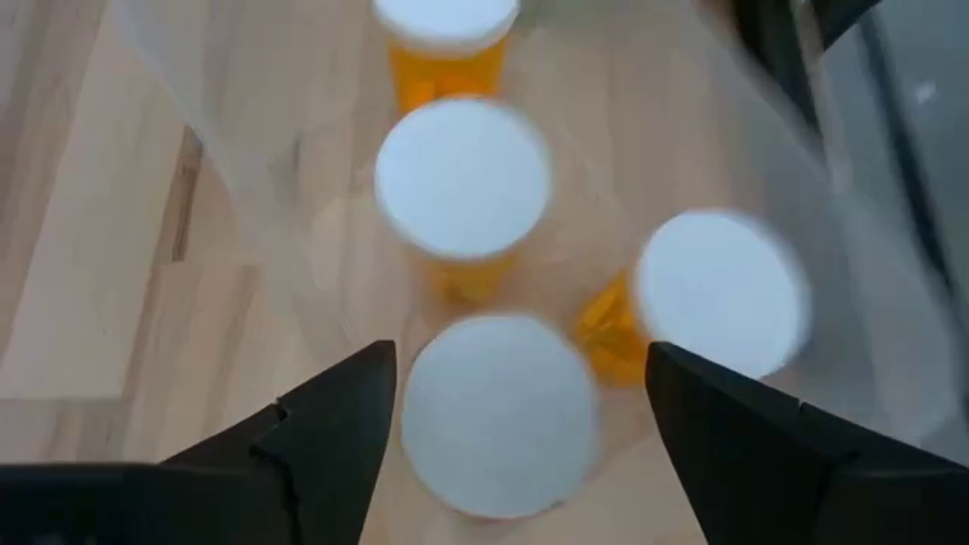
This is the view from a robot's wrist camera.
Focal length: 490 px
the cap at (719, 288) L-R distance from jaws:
4.8 cm to the right
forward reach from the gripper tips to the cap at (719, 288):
1.7 cm
